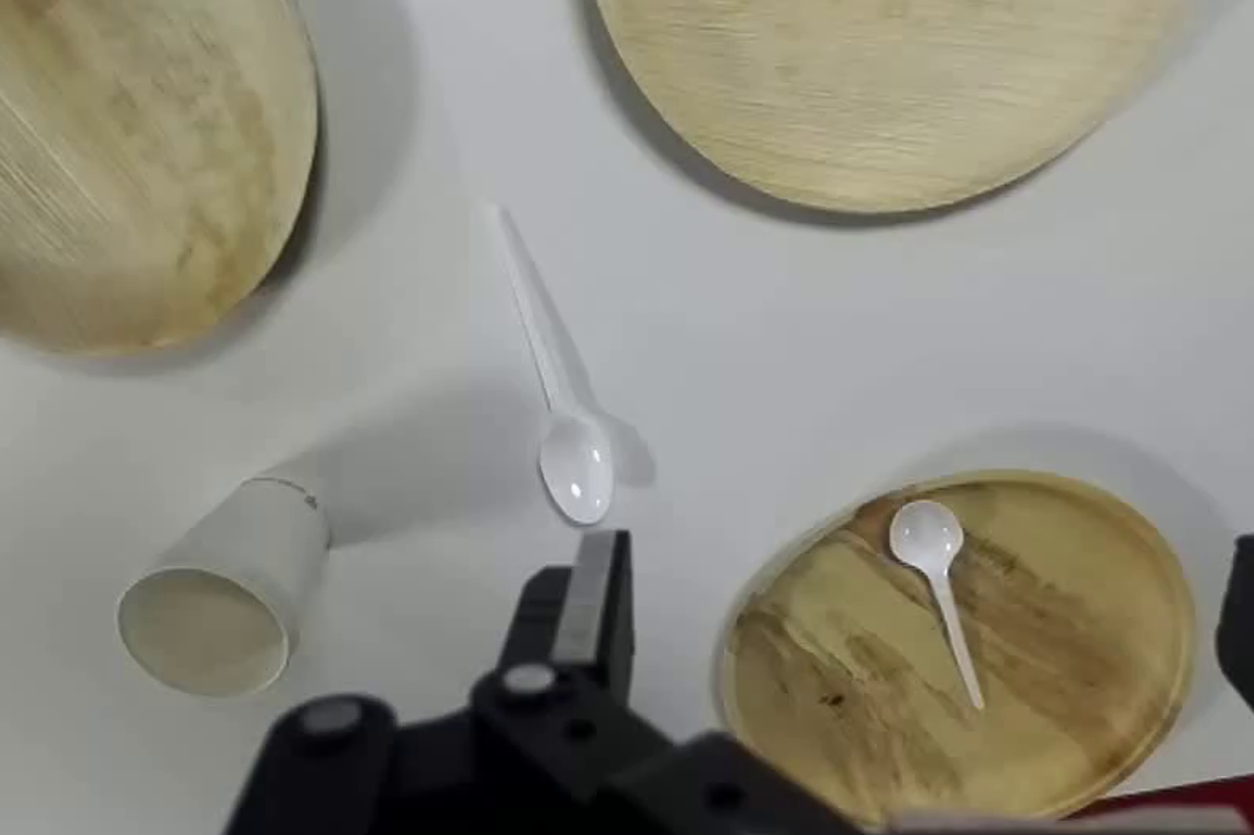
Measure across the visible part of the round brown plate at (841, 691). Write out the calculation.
Actual size ≈ 25.3 cm
Opposite edges: (720, 655), (1194, 637)
Size in the image = √((1194 - 720)² + (655 - 637)²) = 474 px
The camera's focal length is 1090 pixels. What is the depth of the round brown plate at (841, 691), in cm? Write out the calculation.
Depth = focal length · actual size / size in the image = 1090 · 25.3 / 474 = 58.2 cm
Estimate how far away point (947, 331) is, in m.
0.524
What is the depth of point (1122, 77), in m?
0.455
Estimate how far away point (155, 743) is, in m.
0.661
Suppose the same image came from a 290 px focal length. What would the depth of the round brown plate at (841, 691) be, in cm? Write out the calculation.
Depth = focal length · actual size / size in the image = 290 · 25.3 / 474 = 15.5 cm
